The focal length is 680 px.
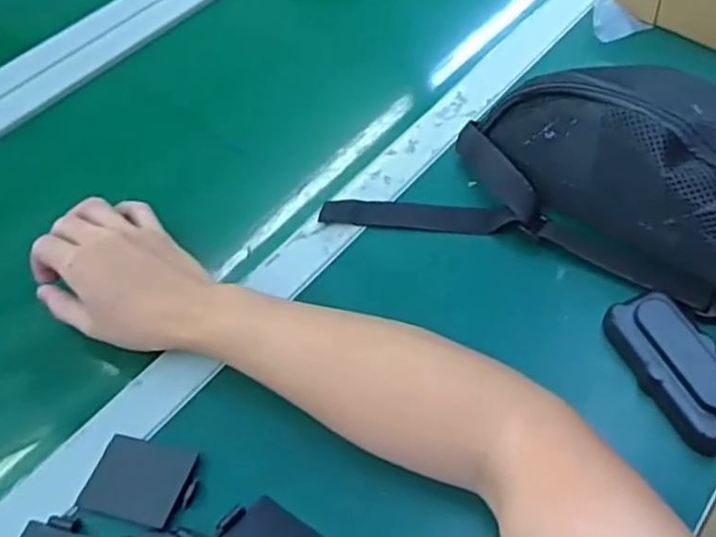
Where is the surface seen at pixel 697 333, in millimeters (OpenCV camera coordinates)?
(215, 41, 406)

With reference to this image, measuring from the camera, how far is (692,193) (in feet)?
1.363

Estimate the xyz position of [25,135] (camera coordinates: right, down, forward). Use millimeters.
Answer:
(-296, -123, 674)

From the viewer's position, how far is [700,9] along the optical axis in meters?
0.569

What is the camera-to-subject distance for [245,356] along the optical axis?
442 millimetres

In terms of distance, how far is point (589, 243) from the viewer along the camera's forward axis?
48.0cm

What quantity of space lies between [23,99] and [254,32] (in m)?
0.254

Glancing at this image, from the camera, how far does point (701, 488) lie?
376mm

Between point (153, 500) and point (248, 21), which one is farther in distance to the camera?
point (248, 21)

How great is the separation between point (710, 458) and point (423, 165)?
0.306 m

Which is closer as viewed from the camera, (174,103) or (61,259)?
(61,259)

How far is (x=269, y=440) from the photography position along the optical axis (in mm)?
440

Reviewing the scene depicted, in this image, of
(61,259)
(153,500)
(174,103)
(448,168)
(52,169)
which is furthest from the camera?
(174,103)

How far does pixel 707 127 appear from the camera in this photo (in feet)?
1.351

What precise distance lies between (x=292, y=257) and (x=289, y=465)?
0.157 m

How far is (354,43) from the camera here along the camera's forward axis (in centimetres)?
92.9

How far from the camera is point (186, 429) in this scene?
456 mm

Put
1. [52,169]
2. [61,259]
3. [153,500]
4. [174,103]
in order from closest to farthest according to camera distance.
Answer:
[153,500], [61,259], [52,169], [174,103]

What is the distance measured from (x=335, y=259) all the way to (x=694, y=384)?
264 mm

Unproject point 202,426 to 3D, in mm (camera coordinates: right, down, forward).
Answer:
(-94, 99, 453)

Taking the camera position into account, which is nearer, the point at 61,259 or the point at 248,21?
the point at 61,259

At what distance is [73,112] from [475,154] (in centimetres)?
40.3

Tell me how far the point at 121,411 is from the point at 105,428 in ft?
0.043
